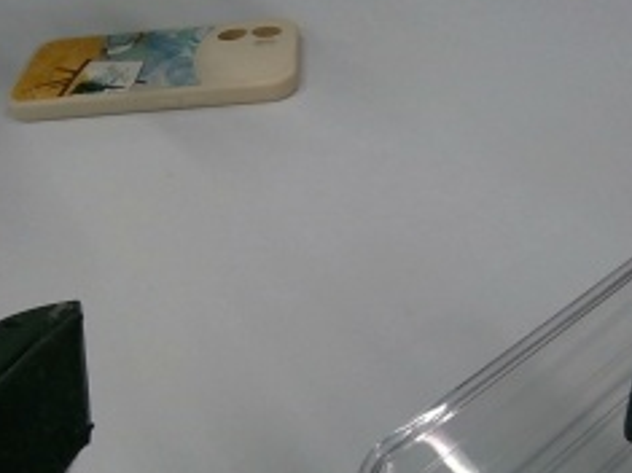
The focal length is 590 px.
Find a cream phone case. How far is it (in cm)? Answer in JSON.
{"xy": [197, 65], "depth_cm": 33.6}
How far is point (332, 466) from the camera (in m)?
0.181
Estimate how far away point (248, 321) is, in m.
0.222
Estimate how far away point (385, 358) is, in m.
0.204
